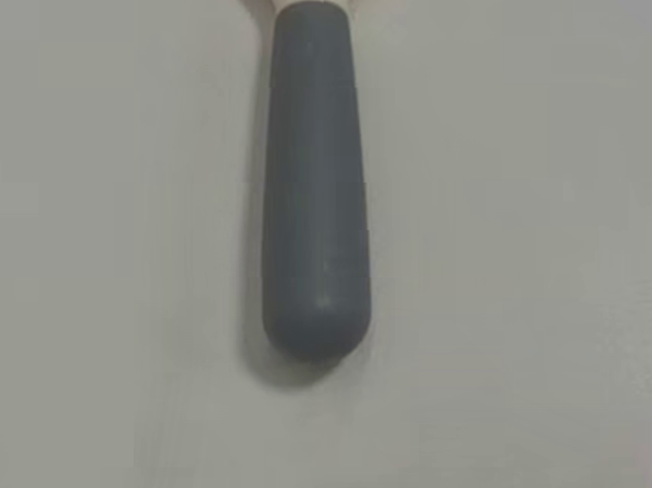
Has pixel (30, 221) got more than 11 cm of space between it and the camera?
yep
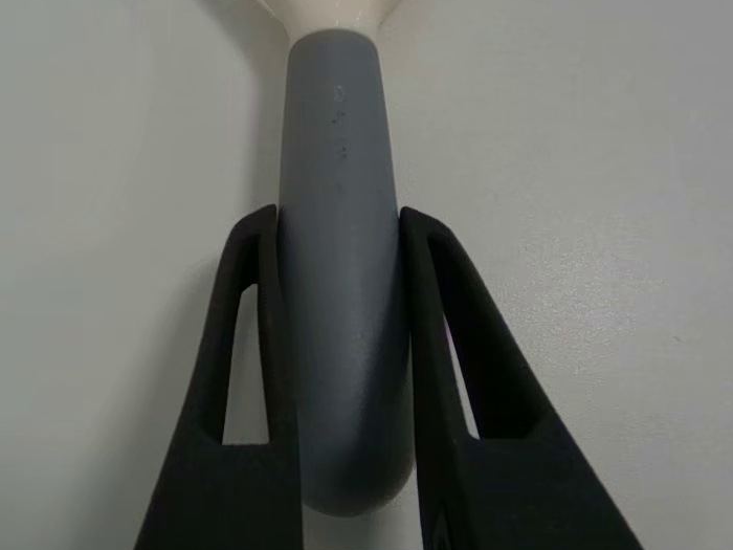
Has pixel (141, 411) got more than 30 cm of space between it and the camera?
nope
